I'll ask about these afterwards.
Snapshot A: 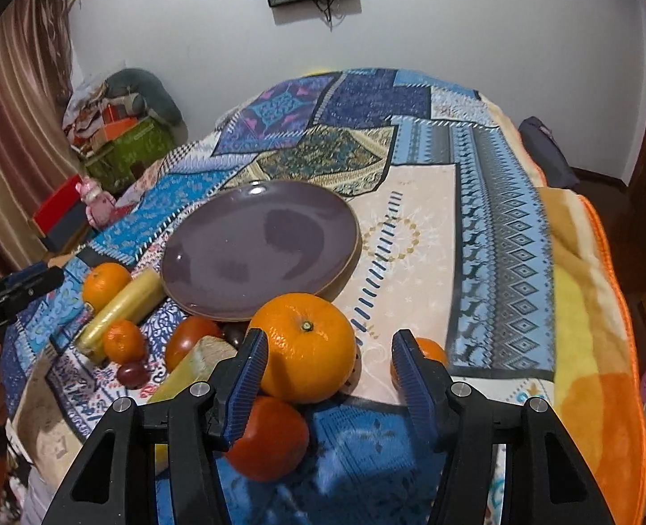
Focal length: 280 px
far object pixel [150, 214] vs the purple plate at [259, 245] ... pixel [150, 214]
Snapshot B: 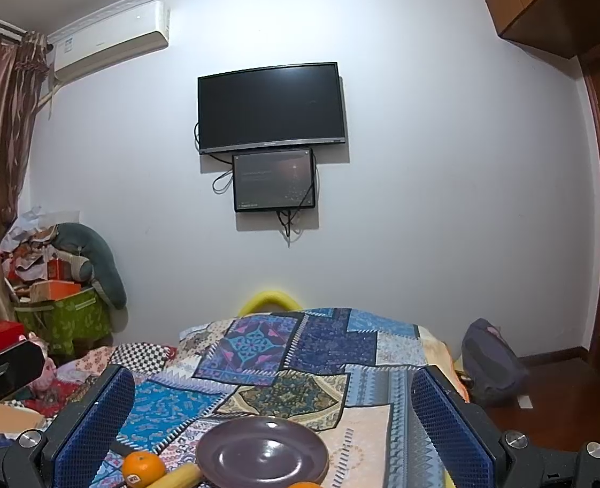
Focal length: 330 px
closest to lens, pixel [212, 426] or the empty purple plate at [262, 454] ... empty purple plate at [262, 454]
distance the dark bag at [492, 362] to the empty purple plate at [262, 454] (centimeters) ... 142.7
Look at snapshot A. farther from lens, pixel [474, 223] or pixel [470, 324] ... pixel [474, 223]
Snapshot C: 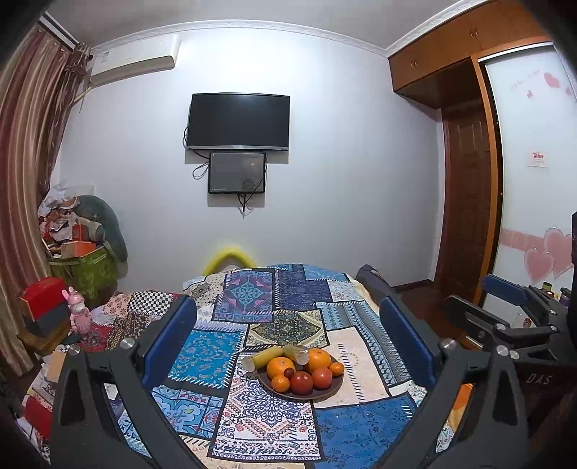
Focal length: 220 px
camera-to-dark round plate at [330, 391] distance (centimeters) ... 35.7
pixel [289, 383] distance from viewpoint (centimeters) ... 36.0
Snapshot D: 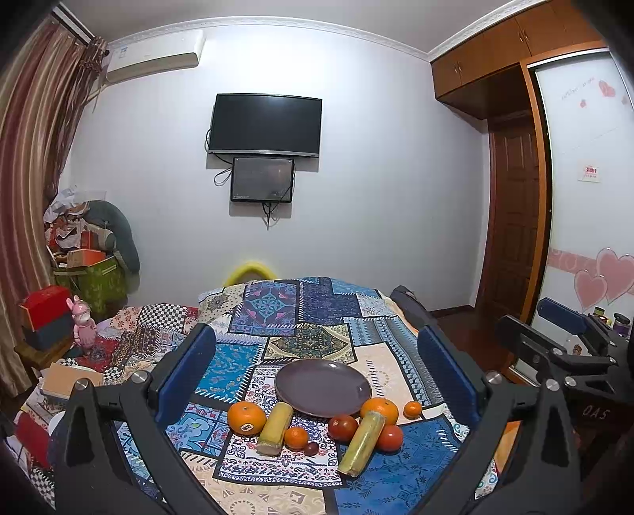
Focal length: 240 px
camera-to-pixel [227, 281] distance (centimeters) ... 159.5
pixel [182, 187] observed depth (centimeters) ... 141.4
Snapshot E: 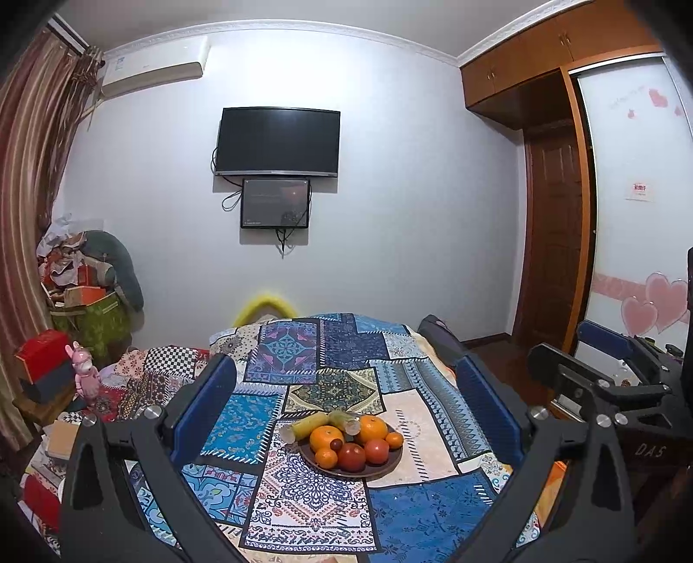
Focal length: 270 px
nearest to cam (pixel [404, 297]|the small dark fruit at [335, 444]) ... small dark fruit at [335, 444]
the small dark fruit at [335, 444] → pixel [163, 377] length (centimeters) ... 81.3
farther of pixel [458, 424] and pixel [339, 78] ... pixel [339, 78]
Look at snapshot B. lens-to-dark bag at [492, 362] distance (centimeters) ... 137.8
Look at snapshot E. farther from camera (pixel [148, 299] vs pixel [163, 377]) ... pixel [148, 299]
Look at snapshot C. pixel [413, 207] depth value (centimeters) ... 193.6
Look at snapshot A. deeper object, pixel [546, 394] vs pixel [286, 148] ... pixel [286, 148]
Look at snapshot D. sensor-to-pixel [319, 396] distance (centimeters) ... 41.9
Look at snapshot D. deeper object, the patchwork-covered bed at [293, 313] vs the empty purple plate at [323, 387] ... patchwork-covered bed
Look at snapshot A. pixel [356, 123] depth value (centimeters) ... 44.0
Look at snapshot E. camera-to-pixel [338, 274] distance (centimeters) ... 168.7
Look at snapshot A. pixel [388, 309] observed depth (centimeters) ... 19.6
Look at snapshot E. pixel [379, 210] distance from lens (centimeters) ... 167.7
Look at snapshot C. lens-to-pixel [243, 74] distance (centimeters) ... 138.1
